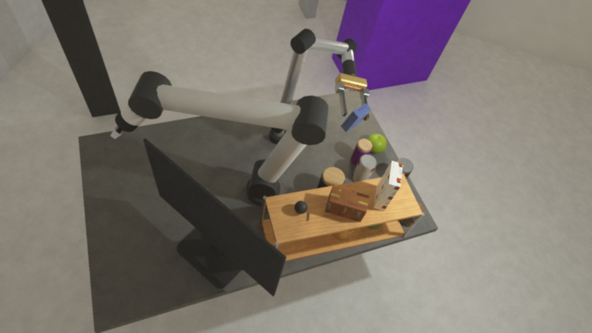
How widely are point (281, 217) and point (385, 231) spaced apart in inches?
17.41

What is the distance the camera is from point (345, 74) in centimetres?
137.7

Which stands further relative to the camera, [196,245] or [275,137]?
[275,137]

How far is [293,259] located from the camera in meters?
1.388

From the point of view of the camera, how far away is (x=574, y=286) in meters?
2.264

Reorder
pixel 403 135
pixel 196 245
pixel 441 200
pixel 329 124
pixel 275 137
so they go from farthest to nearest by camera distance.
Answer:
pixel 403 135 → pixel 441 200 → pixel 329 124 → pixel 275 137 → pixel 196 245

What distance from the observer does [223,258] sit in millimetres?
1355

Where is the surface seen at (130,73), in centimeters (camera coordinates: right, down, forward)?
(-111.5, -63.0, 270.9)

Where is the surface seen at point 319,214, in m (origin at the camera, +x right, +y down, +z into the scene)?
(0.076, 0.155, 1.302)

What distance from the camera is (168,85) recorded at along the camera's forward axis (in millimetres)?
1190

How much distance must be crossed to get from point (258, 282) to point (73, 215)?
136.3 cm

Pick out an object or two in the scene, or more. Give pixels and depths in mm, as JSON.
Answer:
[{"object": "ball", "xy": [300, 207], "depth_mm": 1262}, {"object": "box", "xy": [355, 117], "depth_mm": 1278}]

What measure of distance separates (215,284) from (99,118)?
1645mm

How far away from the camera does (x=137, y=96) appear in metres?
1.140

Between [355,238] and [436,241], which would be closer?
[355,238]

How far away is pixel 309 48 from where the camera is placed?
4.154ft

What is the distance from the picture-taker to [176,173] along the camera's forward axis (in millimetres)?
1103

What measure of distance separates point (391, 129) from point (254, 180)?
158.2 cm
